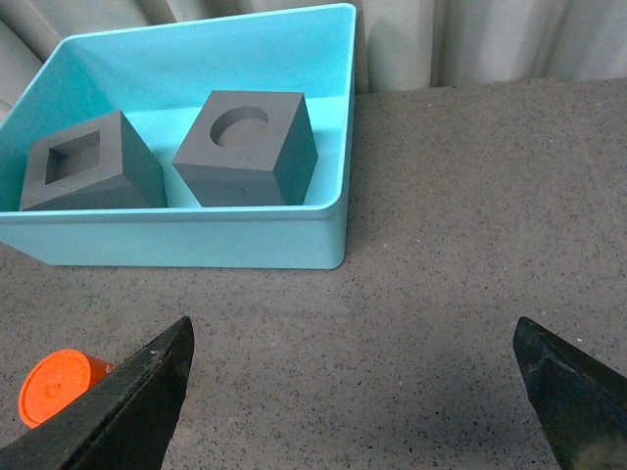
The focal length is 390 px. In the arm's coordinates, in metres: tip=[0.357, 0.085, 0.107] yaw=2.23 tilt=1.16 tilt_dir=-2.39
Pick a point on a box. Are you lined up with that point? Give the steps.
Box: at (155, 72)
Going straight down, the gripper lands at: (384, 445)
Error right in the image ≈ -0.220 m
Error up in the image ≈ 0.369 m
Image right, in the arm's axes = (cos(yaw), sin(yaw)) = (cos(2.23), sin(2.23)) = (-0.612, 0.790)
Image up, in the arm's axes = (-sin(yaw), cos(yaw)) = (-0.790, -0.612)
Move = error right × image right + error up × image up = -0.220 × (-0.612, 0.790) + 0.369 × (-0.790, -0.612) = (-0.157, -0.400) m
Target = tip + move = (0.357, 0.085) + (-0.157, -0.400) = (0.200, -0.315) m
Distance to move = √((-0.157)² + (-0.400)²) = 0.430 m
Lined up (within 0.02 m)? 0.430 ≥ 0.02, so no
